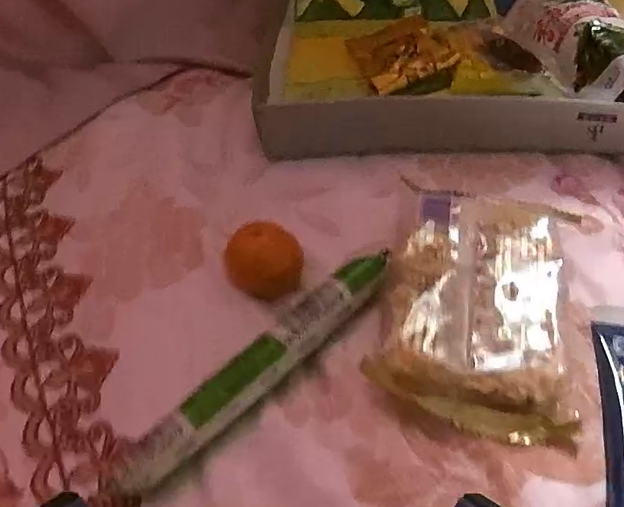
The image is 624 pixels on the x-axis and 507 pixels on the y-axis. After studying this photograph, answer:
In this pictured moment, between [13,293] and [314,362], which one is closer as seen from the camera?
[314,362]

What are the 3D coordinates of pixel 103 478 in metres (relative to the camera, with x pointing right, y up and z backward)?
(-0.077, -0.081, -0.189)

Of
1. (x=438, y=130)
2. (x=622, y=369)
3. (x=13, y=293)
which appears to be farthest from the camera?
(x=438, y=130)

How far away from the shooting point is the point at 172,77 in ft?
1.32

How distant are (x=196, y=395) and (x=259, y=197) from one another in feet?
0.42

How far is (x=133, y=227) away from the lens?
0.926ft

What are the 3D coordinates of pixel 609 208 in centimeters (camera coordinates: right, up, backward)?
(15.5, 2.9, -27.1)

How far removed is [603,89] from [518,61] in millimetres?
57

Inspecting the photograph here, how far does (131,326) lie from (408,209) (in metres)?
0.14

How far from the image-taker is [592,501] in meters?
0.17

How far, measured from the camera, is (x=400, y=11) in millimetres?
457

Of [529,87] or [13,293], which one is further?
[529,87]

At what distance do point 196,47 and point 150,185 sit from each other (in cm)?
17.7

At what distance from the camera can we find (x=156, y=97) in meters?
0.37

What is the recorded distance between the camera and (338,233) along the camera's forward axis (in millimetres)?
272

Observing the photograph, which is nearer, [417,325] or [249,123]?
[417,325]

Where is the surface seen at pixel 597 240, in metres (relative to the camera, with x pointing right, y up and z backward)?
(0.140, 0.011, -0.256)

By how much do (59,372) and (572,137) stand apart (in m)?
0.29

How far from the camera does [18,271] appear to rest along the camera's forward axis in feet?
0.88

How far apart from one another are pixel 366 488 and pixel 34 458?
130 millimetres

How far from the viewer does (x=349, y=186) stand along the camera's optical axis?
296mm

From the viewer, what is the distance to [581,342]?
219mm

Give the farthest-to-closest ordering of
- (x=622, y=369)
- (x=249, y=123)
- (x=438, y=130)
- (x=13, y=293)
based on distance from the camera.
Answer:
(x=249, y=123), (x=438, y=130), (x=13, y=293), (x=622, y=369)
